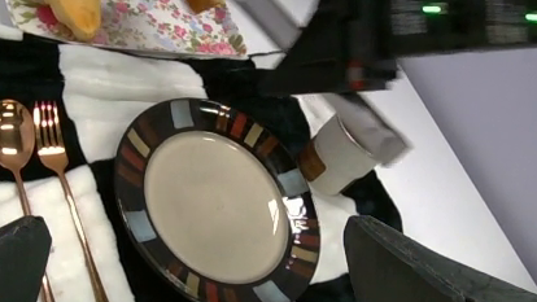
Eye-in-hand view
Question: Width across the round plate, please. [centimeters]
Answer: 21.9

Question: Which is nearer in depth, the cup at (x=332, y=160) or the spoon?
Answer: spoon

Question: Give the 3D distance separating the fork at (x=47, y=117) and the spoon at (x=9, y=125). [centimeters]
Answer: 4.2

